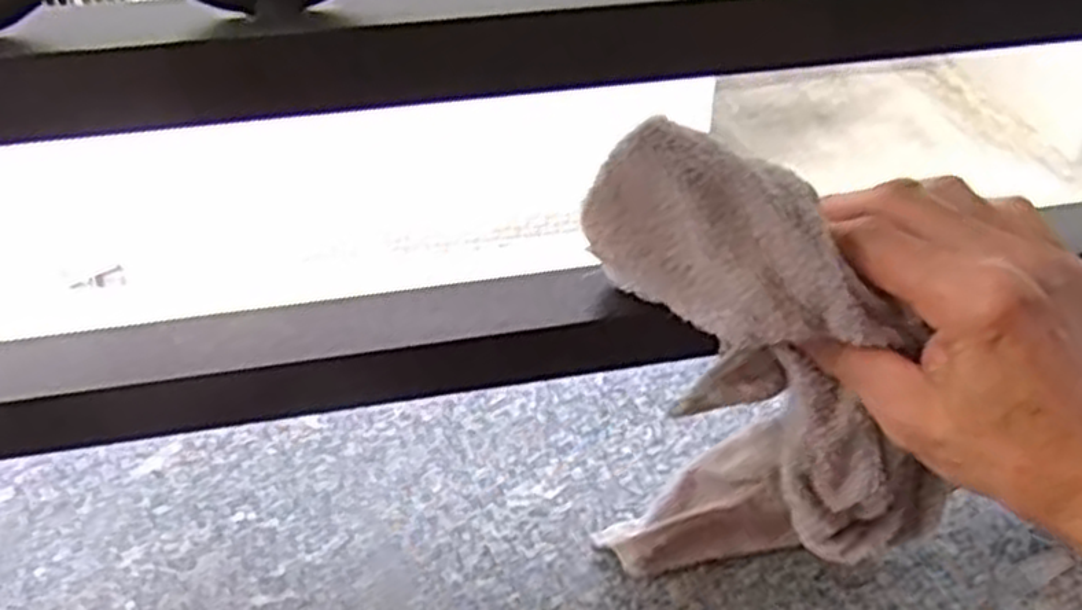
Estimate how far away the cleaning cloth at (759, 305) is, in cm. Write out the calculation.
Edge pixels: (661, 116), (661, 573)
Actual size ≈ 19.2 cm
Size in the image = 573 - 116 = 457 px
Focal length ≈ 1000 px
Distance from the camera = focal length × actual size / size in the image = 1000 × 19.2 / 457 = 42.0 cm
